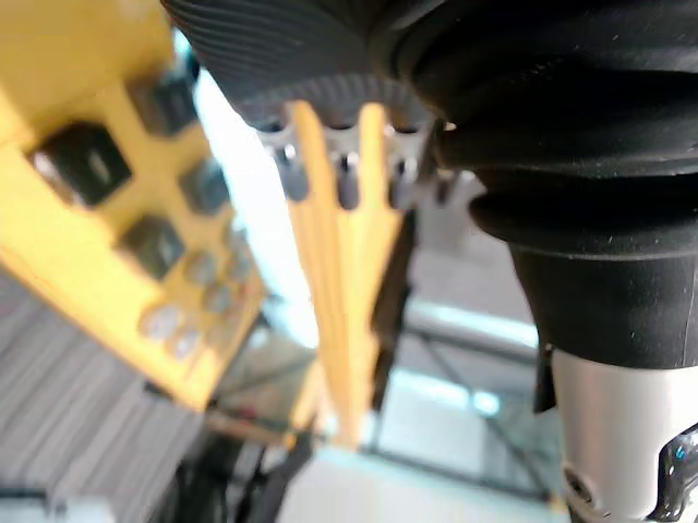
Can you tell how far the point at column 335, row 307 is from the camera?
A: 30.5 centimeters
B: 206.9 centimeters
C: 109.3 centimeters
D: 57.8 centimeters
A
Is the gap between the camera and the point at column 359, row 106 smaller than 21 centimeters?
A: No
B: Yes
B
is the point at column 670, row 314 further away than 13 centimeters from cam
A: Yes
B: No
B
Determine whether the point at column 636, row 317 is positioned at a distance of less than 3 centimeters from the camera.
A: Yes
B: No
B
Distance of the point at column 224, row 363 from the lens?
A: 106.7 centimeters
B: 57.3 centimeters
A
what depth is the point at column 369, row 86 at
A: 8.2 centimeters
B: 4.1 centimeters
A
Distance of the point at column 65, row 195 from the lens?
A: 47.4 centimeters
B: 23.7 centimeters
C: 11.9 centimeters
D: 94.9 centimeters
A
